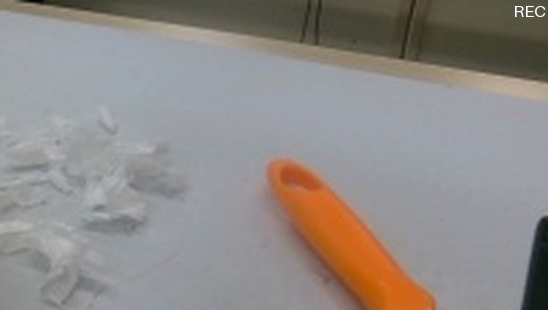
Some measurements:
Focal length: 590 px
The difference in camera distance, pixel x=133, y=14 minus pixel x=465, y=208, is 1.38 metres.
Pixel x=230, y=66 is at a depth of 0.43 metres.
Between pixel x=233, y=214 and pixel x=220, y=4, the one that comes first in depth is pixel x=233, y=214.
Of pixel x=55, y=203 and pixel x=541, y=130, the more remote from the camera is pixel x=541, y=130.
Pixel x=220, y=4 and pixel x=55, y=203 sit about 1.40 metres from each other.
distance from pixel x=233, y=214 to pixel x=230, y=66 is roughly 0.19 metres
